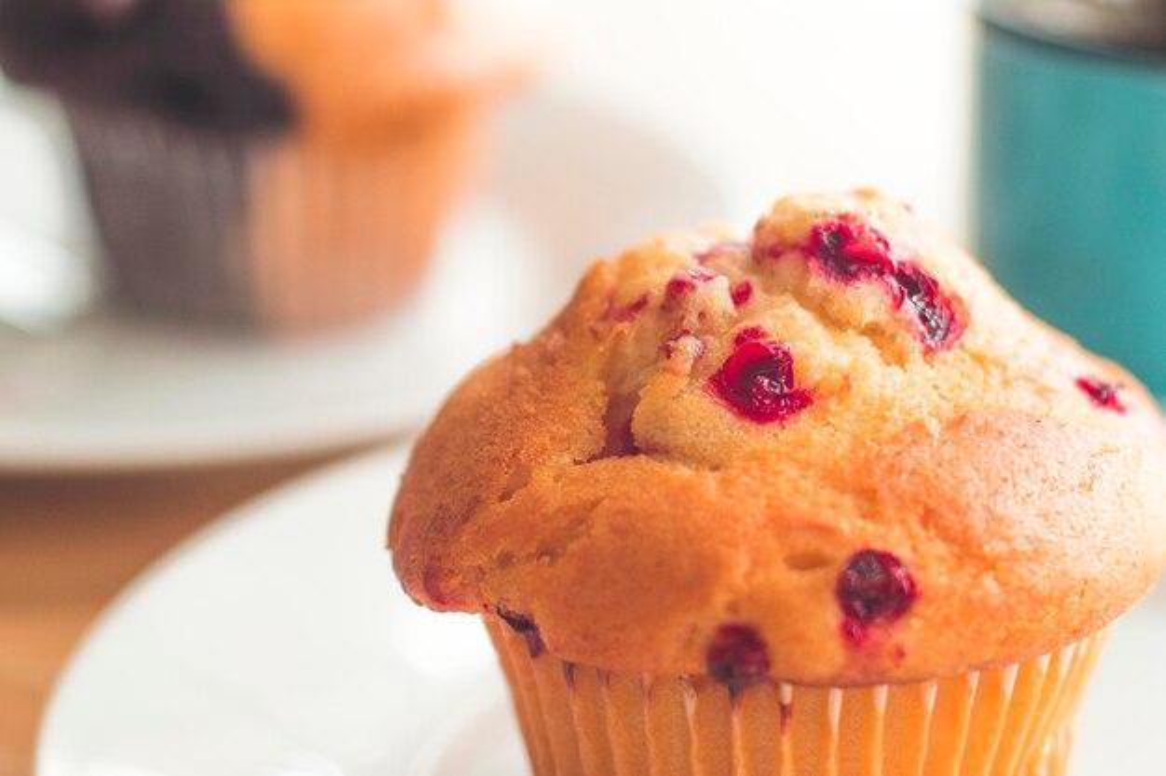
How do the cranberry piece near (891, 270) and the pleated paper cupcake liner near (267, 218) compare, which is closer to the camera?
the cranberry piece

Tell me how long the cranberry piece near (891, 270) is, end to end. In inches, please.
0.8 inches

